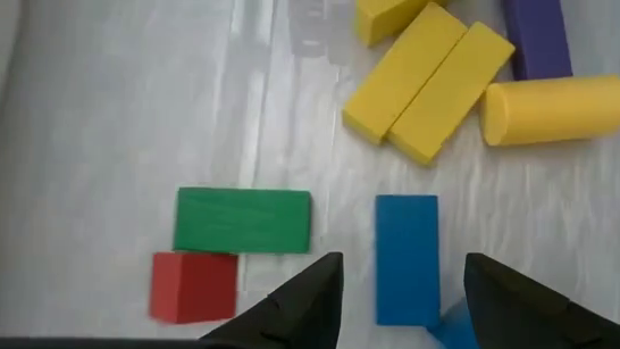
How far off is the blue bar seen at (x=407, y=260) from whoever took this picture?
16.9 cm.
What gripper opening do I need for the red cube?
3.8 cm.
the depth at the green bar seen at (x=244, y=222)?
16.7 cm.
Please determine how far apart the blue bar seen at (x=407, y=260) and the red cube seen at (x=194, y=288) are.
9.5 cm.
